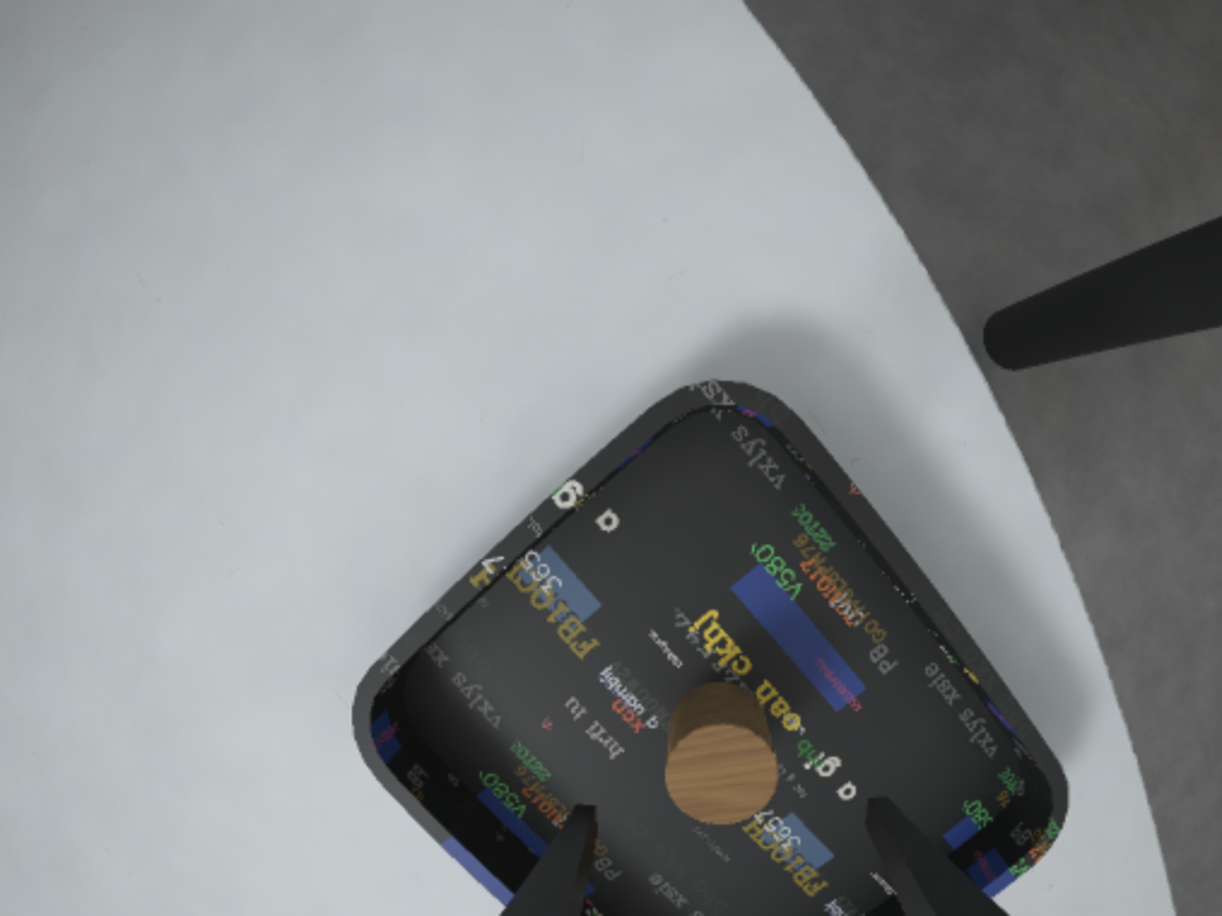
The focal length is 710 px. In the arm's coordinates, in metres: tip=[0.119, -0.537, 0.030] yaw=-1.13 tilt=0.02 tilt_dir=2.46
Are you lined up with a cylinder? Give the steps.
Cylinder: pixel (719, 755)
Spot straight below the gripper: (718, 665)
Error right in the image: about -0.001 m
Error up in the image: about -0.018 m
Image right, in the arm's axes = (cos(yaw), sin(yaw)) = (cos(-1.13), sin(-1.13)) = (0.427, -0.904)
Image up, in the arm's axes = (-sin(yaw), cos(yaw)) = (0.904, 0.427)
Move = error right * image right + error up * image up = -0.001 * (0.427, -0.904) + (-0.018) * (0.904, 0.427) = (-0.017, -0.007) m
Goal = tip + move = (0.119, -0.537) + (-0.017, -0.007) = (0.102, -0.544) m
Length of the move = sqrt((-0.017)^2 + (-0.007)^2) = 0.018 m
Lined up (within 0.02 m)? 0.018 < 0.02, so yes
